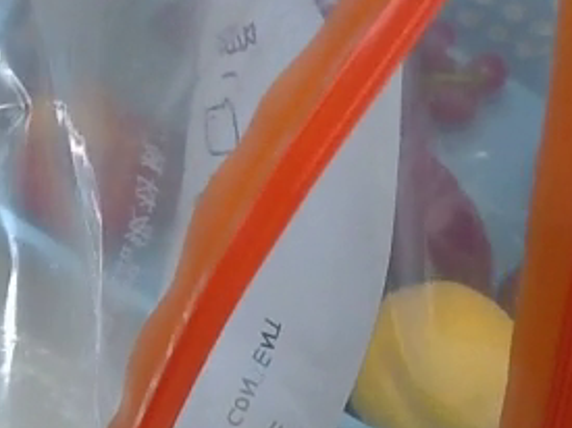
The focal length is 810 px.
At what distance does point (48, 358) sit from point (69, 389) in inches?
0.62

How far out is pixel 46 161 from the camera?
33.0 centimetres

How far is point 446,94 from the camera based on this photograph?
14.75 inches

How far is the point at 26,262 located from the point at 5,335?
0.103ft

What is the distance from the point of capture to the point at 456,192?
0.333 metres

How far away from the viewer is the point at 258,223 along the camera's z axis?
9.5 cm

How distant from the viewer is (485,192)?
370mm

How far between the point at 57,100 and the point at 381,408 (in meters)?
0.185

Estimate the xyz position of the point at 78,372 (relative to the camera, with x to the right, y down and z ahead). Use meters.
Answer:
(-0.083, 0.063, 0.314)

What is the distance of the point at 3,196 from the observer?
0.328m

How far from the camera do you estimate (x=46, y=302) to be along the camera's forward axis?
322mm

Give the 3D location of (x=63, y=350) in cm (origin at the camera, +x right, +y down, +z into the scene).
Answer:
(-9.0, 5.5, 31.7)

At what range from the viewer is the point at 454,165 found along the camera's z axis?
37.2 cm

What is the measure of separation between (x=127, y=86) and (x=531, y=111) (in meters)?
0.180

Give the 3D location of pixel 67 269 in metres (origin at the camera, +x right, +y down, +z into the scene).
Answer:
(-0.089, 0.022, 0.322)

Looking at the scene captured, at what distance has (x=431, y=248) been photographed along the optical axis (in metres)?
0.310

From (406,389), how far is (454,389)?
0.015 meters
